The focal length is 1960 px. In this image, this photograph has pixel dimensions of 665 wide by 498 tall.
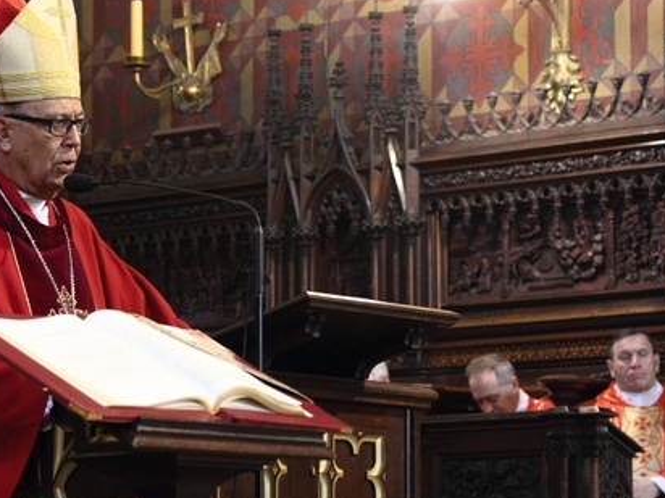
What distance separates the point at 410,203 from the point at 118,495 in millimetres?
7247

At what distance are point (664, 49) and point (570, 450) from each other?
3515mm

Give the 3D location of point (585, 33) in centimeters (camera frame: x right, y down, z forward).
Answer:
(143, -122, 1115)

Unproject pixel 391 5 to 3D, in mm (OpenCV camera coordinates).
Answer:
(357, -1479, 11919)

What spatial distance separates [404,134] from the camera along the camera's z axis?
37.5 feet

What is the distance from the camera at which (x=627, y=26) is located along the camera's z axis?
36.2 ft

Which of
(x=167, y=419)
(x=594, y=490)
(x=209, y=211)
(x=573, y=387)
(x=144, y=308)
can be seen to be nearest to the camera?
(x=167, y=419)

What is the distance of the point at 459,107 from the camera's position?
37.9 feet

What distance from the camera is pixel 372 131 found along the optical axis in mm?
11510

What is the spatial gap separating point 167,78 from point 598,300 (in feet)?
11.5

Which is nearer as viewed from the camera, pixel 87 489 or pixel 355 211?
pixel 87 489

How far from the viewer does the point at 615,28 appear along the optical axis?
11.1 m

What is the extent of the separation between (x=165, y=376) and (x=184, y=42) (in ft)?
28.9

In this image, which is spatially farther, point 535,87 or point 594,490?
point 535,87

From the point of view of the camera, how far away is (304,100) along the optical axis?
11.8 meters

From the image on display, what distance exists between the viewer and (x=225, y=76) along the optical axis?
12.5 m

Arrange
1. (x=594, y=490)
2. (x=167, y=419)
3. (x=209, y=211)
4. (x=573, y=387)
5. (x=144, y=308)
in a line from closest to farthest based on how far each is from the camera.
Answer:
1. (x=167, y=419)
2. (x=144, y=308)
3. (x=594, y=490)
4. (x=573, y=387)
5. (x=209, y=211)

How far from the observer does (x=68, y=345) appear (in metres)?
4.06

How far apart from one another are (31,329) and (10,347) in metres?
0.15

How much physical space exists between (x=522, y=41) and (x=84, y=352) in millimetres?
7636

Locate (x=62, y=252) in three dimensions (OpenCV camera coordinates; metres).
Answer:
(-0.67, 0.01, 4.87)

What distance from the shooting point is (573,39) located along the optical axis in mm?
11183

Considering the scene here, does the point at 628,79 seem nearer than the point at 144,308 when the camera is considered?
No
